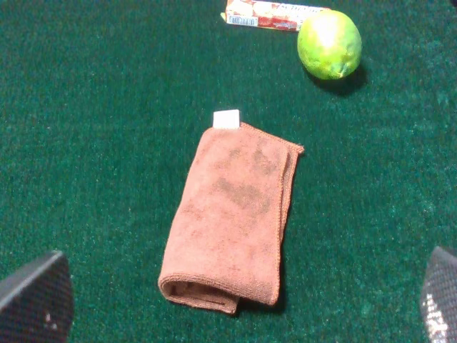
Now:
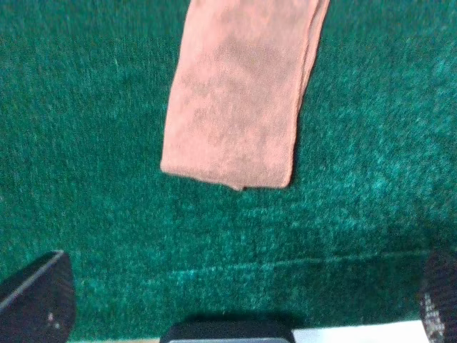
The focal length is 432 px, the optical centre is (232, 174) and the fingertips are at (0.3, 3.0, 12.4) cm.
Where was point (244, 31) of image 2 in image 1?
[232, 174]
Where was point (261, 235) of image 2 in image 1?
out of view
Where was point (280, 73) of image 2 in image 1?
[262, 207]
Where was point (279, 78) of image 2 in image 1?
[262, 210]
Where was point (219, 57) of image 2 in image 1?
[213, 192]
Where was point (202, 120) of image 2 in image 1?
[197, 237]
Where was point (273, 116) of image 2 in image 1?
[258, 238]
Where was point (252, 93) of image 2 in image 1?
[240, 220]
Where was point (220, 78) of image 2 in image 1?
[213, 206]
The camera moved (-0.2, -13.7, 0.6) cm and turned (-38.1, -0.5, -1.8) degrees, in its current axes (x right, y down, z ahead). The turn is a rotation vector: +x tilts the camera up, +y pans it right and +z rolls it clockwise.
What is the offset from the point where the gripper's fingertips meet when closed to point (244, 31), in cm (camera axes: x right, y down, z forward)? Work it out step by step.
Same point in image 1: (232, 174)
Lens distortion: small
Corrected for the turn = (232, 174) rotated by (38.1, 0.5, 1.8) degrees = (242, -165)
Disparity in y = -165 - 31 = -196 px
Pixels from centre = -165 - 174 = -339 px
Depth = (focal length * move down - pixels from centre * move ahead) / disparity = (432 * (-13.7) - (-339) * 0.6) / (-196) = (-5918.4 - (-203.4)) / (-196) = -5715 / (-196) = 29.2 cm
Right of the camera = (x - centre x) * depth / focal length = (244 - 232) * 29.2 / 432 = 0.8 cm
Down from the camera = (y - centre y) * depth / focal length = (31 - 174) * 29.2 / 432 = -9.7 cm
Offset = (right, down, depth) - fingertips = (0.8, -9.7, 29.2) - (0.3, 3.0, 12.4) = (0.5, -12.7, 16.8) cm
Between the fingers? no
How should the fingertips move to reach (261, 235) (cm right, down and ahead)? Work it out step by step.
Same point in image 1: out of view, so can't triangulate
Depth: about 34.3 cm
Right of the camera = (x - centre x) * depth / focal length = (261 - 232) * 34.3 / 432 = 2.3 cm
Down from the camera = (y - centre y) * depth / focal length = (235 - 174) * 34.3 / 432 = 4.8 cm
Offset = (right, down, depth) - fingertips = (2.3, 4.8, 34.3) - (0.3, 3.0, 12.4) = (2.0, 1.8, 21.9) cm
Between the fingers? no
